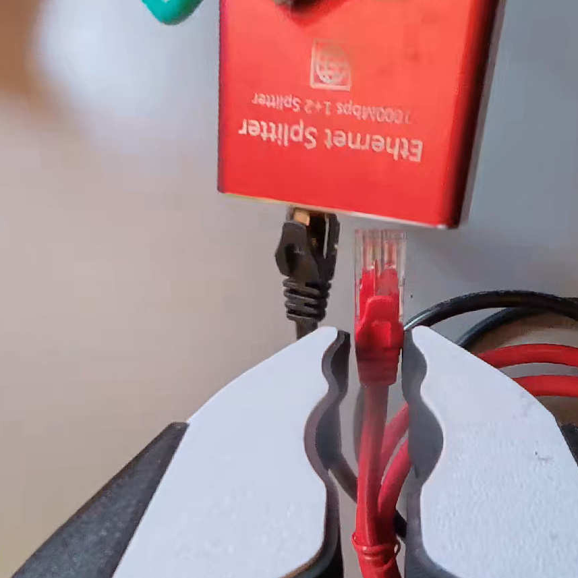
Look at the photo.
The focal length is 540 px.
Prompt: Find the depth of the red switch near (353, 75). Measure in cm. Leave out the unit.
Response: 11.5

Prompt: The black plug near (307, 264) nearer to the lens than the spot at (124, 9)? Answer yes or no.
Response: yes

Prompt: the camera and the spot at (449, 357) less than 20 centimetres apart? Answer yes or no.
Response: yes

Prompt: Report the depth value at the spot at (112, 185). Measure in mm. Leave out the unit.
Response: 232

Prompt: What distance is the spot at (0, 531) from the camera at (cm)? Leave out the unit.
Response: 22.0

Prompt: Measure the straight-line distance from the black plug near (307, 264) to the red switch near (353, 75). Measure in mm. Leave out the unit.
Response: 42

